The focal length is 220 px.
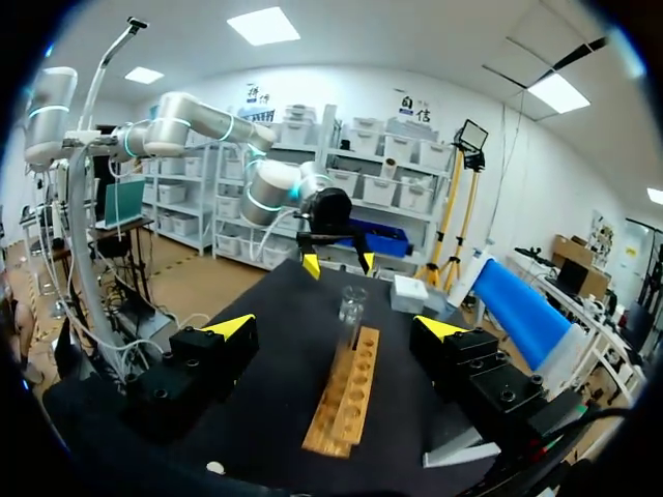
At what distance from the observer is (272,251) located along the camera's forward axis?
7.011 feet

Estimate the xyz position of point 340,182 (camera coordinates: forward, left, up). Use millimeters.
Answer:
(1913, -37, 537)

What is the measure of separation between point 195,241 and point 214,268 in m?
0.648

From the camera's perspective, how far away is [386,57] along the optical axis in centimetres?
171.7

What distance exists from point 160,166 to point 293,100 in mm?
2184

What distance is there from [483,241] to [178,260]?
3.643 meters

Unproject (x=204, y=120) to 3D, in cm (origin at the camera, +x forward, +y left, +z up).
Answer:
(49.3, 39.4, 36.6)

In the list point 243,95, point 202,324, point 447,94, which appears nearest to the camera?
point 202,324

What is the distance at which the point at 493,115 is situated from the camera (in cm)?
180.0

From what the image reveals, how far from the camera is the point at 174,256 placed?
218.3 centimetres

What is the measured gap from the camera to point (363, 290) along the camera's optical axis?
56.1 centimetres

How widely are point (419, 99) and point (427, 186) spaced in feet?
4.039

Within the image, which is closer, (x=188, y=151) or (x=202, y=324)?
(x=202, y=324)

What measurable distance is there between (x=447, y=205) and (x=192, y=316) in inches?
89.29

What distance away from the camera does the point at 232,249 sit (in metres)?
2.259

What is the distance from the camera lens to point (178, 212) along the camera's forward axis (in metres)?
2.695

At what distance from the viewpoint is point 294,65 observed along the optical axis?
2.119 m

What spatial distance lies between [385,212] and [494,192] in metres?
1.381

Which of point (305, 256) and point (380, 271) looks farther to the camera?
point (380, 271)

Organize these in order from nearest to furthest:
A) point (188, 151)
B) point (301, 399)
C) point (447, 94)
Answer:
1. point (301, 399)
2. point (447, 94)
3. point (188, 151)

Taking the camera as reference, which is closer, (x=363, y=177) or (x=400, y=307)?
(x=400, y=307)

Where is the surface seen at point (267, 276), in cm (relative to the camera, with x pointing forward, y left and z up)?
(71.0, 23.1, -11.6)

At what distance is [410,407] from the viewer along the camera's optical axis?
0.295 m
